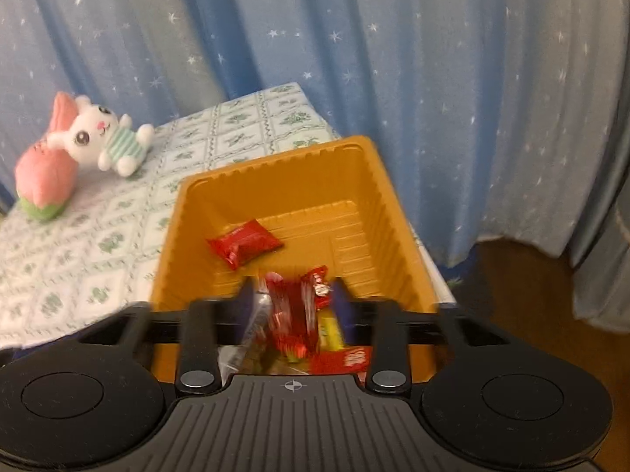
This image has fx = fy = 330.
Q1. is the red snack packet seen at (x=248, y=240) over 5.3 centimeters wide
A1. no

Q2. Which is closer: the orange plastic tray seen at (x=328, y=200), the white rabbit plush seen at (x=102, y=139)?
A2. orange plastic tray

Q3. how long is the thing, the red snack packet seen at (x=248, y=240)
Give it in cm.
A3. 5.5

